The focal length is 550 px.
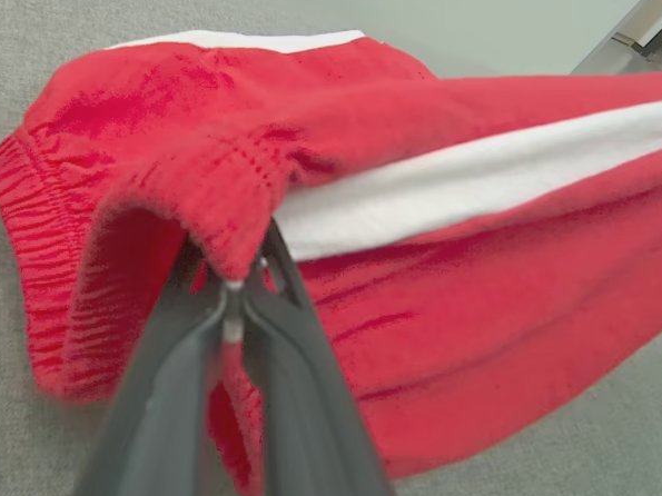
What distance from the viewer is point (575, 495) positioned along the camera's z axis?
251 millimetres

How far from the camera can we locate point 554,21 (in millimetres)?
1040

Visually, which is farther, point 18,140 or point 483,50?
point 483,50

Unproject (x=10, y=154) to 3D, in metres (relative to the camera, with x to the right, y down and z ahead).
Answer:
(-0.103, -0.030, 0.158)

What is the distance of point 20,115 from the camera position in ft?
0.615

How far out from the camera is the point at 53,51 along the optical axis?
8.62 inches

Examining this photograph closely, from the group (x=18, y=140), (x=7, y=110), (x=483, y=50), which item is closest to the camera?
(x=18, y=140)

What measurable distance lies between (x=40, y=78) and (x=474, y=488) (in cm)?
23.5

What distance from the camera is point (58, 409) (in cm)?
14.3

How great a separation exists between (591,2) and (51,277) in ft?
3.745

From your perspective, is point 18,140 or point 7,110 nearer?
point 18,140

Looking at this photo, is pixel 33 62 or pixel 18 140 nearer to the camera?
pixel 18 140

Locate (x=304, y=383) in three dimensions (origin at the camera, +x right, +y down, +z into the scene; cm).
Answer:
(-0.3, 1.7, 7.0)

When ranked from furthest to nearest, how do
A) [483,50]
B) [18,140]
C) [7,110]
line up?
[483,50]
[7,110]
[18,140]

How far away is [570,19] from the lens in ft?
3.453

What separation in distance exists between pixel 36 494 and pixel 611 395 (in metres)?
0.274

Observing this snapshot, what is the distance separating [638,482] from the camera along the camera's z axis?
282mm

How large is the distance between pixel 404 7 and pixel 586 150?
766 mm

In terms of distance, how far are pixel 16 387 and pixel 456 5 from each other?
3.050 feet

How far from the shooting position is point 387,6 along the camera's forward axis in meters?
0.843

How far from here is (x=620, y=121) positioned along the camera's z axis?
185 millimetres

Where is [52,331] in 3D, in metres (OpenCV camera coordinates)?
(-0.074, 0.023, 0.137)

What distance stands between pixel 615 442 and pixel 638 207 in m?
0.133
